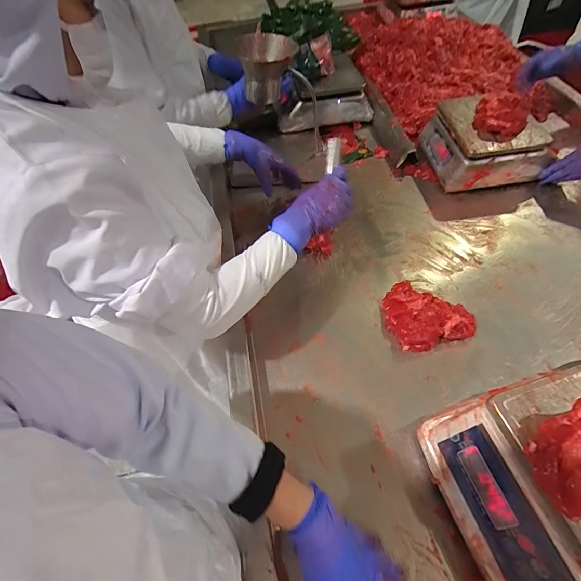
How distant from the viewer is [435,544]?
0.46 m

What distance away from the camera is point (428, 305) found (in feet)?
2.03

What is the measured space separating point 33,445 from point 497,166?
0.92 metres

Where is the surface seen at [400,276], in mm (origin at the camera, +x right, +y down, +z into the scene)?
(225, -29, 713)

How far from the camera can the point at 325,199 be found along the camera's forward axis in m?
0.58

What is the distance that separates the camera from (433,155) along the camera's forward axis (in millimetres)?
871

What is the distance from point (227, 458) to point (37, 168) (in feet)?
1.11

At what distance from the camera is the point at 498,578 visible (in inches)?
15.73

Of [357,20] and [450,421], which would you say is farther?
[357,20]

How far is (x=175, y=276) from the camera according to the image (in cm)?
40.9

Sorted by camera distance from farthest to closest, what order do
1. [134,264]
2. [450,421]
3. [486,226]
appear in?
1. [486,226]
2. [450,421]
3. [134,264]

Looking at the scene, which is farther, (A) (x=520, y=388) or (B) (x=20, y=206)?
(A) (x=520, y=388)

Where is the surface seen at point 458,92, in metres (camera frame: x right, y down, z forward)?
(0.484, -0.569, 1.005)

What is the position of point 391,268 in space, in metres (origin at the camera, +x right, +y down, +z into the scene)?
(0.209, -0.045, 0.722)

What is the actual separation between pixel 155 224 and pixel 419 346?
462 mm

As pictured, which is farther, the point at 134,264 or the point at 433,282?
the point at 433,282

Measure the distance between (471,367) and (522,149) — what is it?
508mm

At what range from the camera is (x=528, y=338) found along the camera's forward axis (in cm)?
62.1

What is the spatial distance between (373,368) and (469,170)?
518mm

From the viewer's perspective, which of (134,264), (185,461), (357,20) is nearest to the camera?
(185,461)

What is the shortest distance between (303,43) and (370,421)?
2.864 feet

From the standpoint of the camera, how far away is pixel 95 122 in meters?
0.45

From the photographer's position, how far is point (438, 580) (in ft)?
1.43
